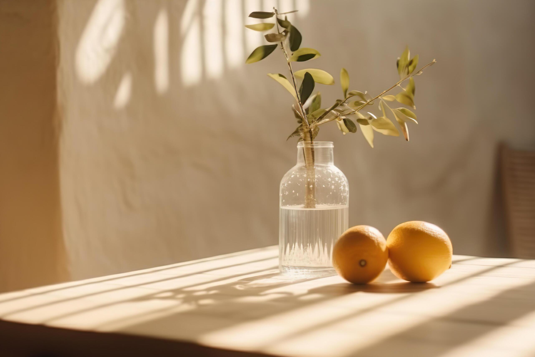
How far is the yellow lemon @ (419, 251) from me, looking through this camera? Approx. 113.4cm
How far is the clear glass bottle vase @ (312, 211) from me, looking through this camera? Approx. 120.9cm
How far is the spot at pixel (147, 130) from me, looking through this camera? Approx. 156.3cm
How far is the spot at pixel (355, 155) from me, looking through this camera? Approx. 199.2cm
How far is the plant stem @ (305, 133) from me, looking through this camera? Approx. 122.9cm
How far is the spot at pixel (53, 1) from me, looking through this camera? Approx. 143.9cm
